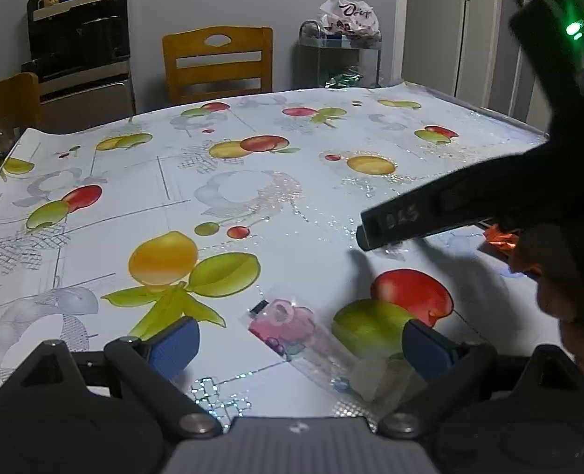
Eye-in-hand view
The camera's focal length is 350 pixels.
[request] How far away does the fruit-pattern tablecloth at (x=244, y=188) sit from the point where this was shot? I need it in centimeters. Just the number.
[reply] 32.6
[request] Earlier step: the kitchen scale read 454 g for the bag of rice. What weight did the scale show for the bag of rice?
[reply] 454 g
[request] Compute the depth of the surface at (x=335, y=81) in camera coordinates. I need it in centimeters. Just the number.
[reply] 142.2
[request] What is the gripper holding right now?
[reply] Nothing
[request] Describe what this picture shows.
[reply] A black gripper is over a table with a white cloth printed with colourful fruit, with chairs standing behind it.
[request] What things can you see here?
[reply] Patterned tablecloth, table, chairs, black gripper
